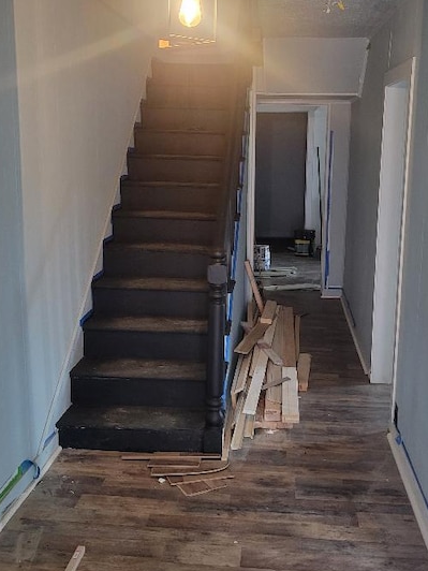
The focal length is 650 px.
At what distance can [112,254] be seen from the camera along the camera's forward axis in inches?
170

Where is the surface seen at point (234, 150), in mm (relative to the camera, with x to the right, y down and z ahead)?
(127, -833, 4026)

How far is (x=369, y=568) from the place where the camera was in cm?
259

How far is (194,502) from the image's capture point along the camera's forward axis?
307 cm

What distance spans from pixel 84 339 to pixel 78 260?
0.49 meters

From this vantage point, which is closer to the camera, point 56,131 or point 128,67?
point 56,131

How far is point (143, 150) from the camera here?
5096 mm

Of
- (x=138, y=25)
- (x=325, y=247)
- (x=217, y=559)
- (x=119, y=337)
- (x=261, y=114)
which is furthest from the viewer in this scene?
(x=261, y=114)

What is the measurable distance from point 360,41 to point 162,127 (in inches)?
67.0

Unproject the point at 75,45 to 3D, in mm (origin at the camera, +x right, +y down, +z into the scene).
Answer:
(-763, -1327, 3636)

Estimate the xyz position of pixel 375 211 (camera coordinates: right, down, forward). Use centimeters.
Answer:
(113, -51, 450)

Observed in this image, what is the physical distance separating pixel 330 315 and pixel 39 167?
12.4 ft

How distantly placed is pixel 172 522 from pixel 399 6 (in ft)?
9.91

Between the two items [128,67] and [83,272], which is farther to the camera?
[128,67]

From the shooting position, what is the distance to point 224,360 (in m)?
3.62

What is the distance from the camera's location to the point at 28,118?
3039mm

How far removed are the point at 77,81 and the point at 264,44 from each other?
6.45 feet

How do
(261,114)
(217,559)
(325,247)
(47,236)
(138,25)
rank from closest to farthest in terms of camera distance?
(217,559)
(47,236)
(138,25)
(325,247)
(261,114)

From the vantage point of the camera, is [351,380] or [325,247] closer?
[351,380]

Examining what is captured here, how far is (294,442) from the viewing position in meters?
3.68

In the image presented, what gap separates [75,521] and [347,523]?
1196 millimetres

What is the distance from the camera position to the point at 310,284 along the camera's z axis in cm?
771

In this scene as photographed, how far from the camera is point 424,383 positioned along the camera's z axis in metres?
2.97
